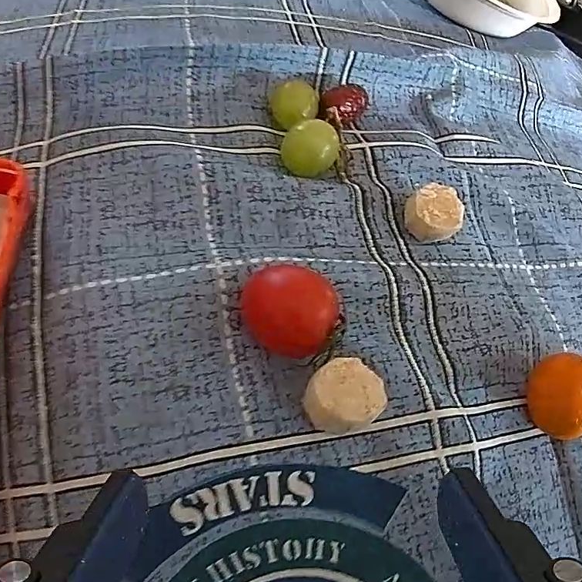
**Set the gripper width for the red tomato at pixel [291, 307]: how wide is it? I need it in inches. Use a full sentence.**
The estimated width of the red tomato at pixel [291, 307] is 1.3 inches.

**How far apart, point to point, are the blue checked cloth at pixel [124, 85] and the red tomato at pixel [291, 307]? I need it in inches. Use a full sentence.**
The estimated distance from the red tomato at pixel [291, 307] to the blue checked cloth at pixel [124, 85] is 6.0 inches.

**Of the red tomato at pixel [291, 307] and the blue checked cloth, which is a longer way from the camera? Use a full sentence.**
Of the red tomato at pixel [291, 307] and the blue checked cloth, the one sitting further away is the blue checked cloth.

